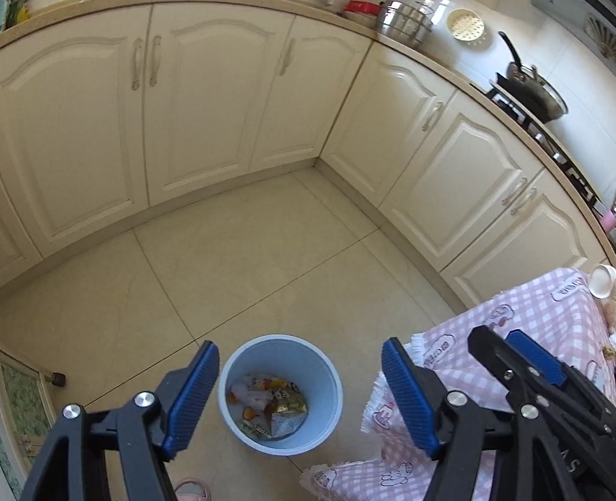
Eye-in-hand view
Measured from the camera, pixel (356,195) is 52.1 in away.
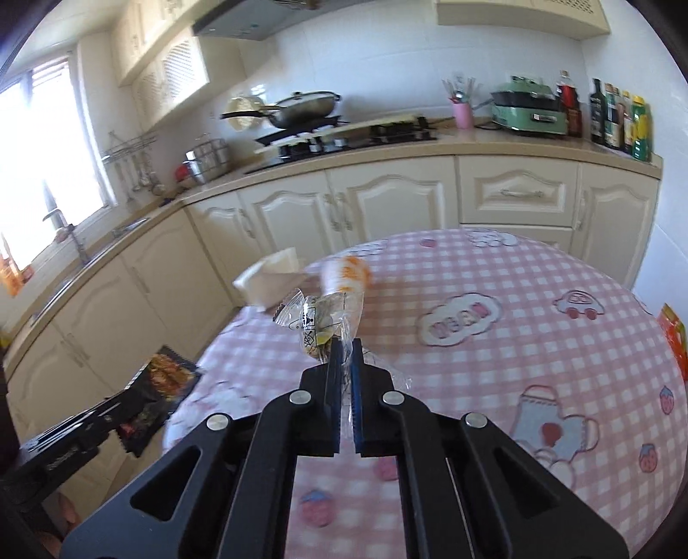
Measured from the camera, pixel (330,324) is 6.0 in away.
